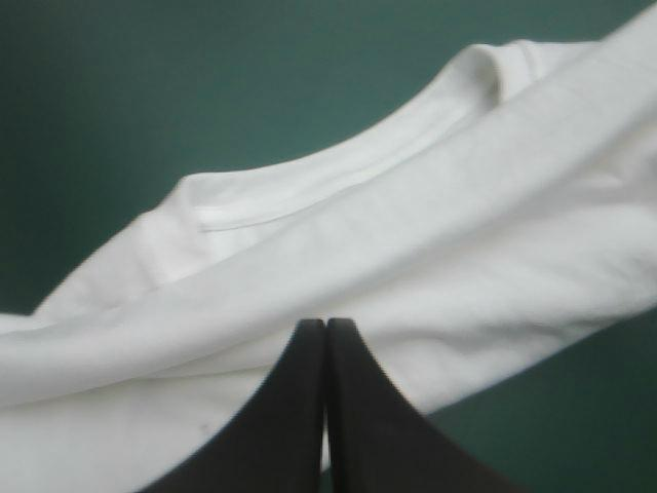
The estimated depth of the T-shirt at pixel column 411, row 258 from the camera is 0.235 metres.
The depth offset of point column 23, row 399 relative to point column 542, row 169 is -0.040 metres.
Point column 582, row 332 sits 0.235 metres from the camera.
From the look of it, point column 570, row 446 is 0.225 metres from the camera.
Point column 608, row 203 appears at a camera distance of 0.245 metres.
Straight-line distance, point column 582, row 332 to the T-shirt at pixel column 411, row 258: 0.085 metres.
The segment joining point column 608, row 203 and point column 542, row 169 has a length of 0.035 metres.
